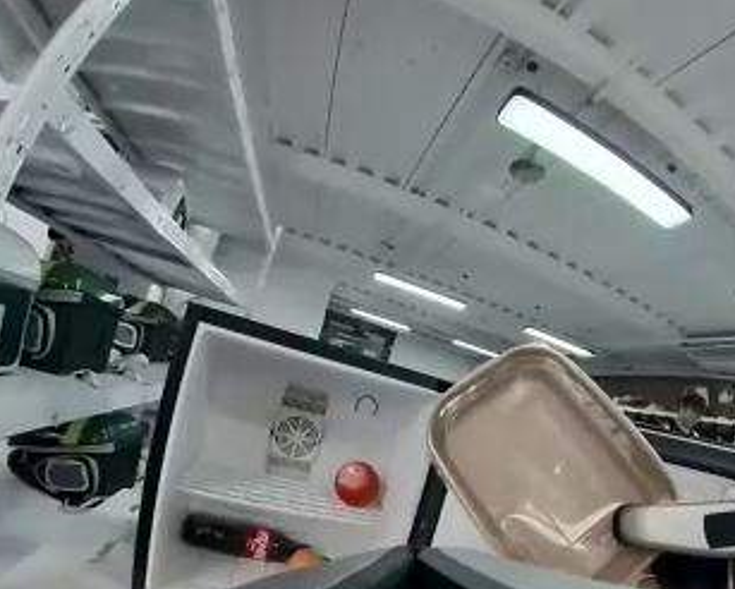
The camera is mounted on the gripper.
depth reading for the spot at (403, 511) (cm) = 51
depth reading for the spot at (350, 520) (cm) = 49
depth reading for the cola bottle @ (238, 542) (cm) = 54
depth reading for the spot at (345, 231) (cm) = 417
